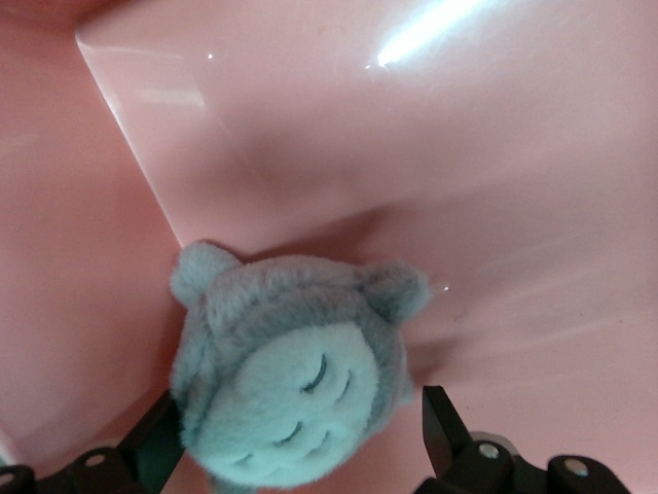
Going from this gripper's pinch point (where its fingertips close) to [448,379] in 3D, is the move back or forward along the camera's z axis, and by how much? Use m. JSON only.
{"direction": "forward", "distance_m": 0.029}

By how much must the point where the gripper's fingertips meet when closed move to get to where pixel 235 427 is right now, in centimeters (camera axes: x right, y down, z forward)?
(-1.9, -0.4, -3.9)

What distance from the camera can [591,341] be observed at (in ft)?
0.572

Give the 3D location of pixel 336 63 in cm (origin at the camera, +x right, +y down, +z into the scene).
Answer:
(0.2, -6.8, 14.6)

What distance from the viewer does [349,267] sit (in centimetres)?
14.9

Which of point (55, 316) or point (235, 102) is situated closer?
point (55, 316)

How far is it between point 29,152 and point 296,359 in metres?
0.115

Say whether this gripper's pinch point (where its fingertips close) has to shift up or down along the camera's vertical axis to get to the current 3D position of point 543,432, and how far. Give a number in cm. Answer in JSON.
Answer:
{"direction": "down", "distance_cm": 3.3}

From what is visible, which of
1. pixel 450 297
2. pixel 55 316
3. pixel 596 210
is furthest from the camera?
pixel 450 297

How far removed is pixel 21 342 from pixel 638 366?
0.785 feet

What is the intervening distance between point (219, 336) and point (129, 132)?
3.92 inches

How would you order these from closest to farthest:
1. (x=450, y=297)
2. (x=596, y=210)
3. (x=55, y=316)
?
(x=55, y=316) → (x=596, y=210) → (x=450, y=297)

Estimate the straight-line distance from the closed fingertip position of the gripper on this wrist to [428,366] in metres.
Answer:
0.064

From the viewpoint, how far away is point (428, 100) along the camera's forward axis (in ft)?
0.480

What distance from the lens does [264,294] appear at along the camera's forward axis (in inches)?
5.10

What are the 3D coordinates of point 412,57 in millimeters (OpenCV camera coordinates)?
(29, -69, 142)

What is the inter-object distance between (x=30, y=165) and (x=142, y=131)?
0.045m

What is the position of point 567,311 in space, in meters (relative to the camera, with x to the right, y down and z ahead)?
(0.102, 0.027, 0.170)

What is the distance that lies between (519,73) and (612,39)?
0.029 metres

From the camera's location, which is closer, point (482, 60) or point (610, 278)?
point (482, 60)

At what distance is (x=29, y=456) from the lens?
115mm

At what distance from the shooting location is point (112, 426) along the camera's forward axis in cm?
14.0

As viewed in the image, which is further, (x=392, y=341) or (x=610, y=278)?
(x=610, y=278)

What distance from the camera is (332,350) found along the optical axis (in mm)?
125

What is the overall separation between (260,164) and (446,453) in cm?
12.4

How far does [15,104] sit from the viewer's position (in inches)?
5.32

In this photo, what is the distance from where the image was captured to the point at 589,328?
17.2 cm
